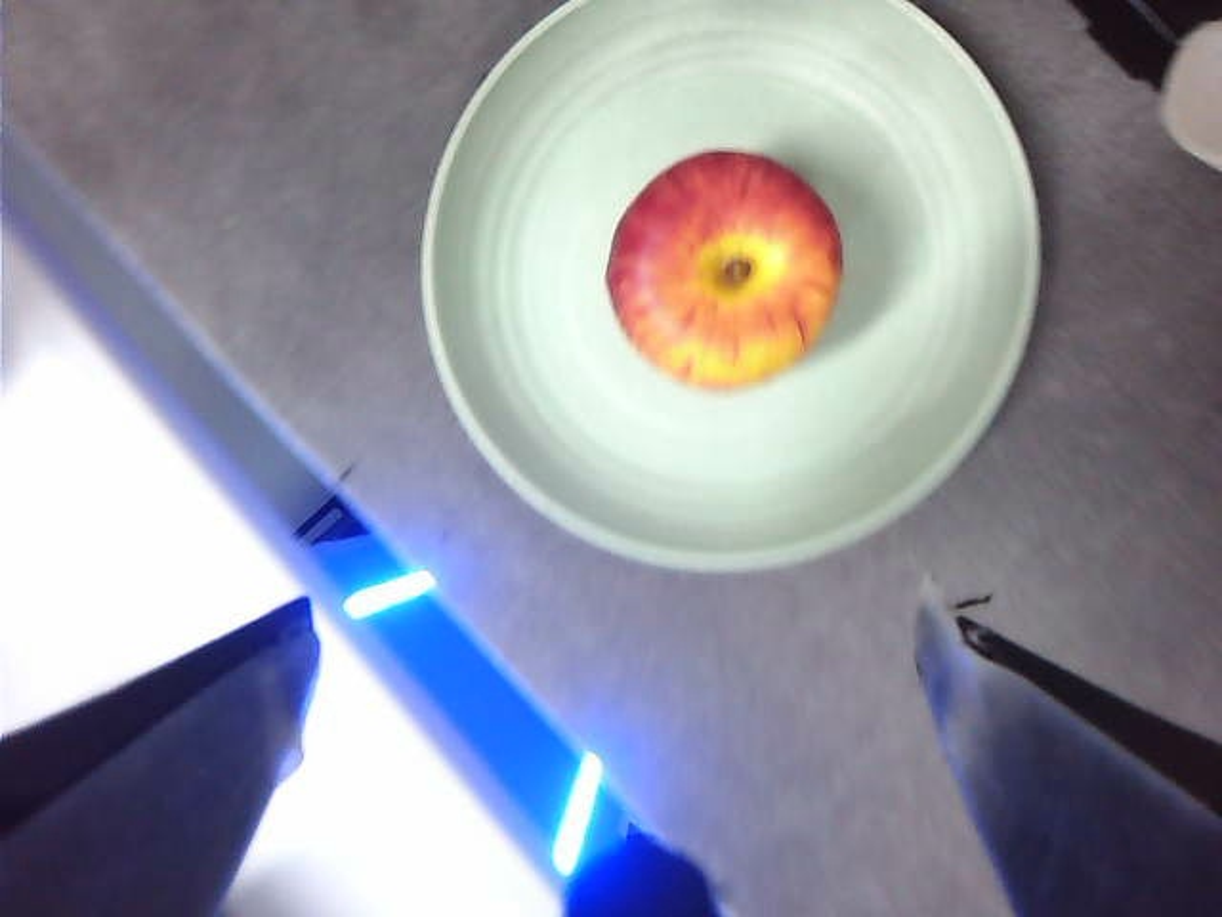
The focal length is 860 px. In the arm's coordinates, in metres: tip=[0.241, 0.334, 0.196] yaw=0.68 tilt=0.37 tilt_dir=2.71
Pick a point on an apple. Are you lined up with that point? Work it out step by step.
Apple: pixel (724, 268)
Where the gripper would land: (705, 512)
Offset right in the picture ≈ 0.008 m
Offset up in the picture ≈ 0.075 m
Picture right, in the arm's axes = (cos(yaw), sin(yaw)) = (cos(0.68), sin(0.68)) = (0.778, 0.629)
Picture up, in the arm's axes = (-sin(yaw), cos(yaw)) = (-0.629, 0.778)
Move = offset right × picture right + offset up × picture up = 0.008 × (0.778, 0.629) + 0.075 × (-0.629, 0.778) = (-0.041, 0.063) m
Target = tip + move = (0.241, 0.334) + (-0.041, 0.063) = (0.200, 0.397) m
Distance to move = √((-0.041)² + 0.063²) = 0.075 m
Lined up (within 0.02 m)? 0.075 ≥ 0.02, so no
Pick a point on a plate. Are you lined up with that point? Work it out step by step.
Plate: pixel (573, 438)
Where the gripper would land: (705, 512)
Offset right in the picture ≈ -0.049 m
Offset up in the picture ≈ 0.025 m
Picture right, in the arm's axes = (cos(yaw), sin(yaw)) = (cos(0.68), sin(0.68)) = (0.778, 0.629)
Picture up, in the arm's axes = (-sin(yaw), cos(yaw)) = (-0.629, 0.778)
Move = offset right × picture right + offset up × picture up = -0.049 × (0.778, 0.629) + 0.025 × (-0.629, 0.778) = (-0.054, -0.011) m
Target = tip + move = (0.241, 0.334) + (-0.054, -0.011) = (0.187, 0.323) m
Distance to move = √((-0.054)² + (-0.011)²) = 0.055 m
Lined up (within 0.02 m)? 0.055 ≥ 0.02, so no
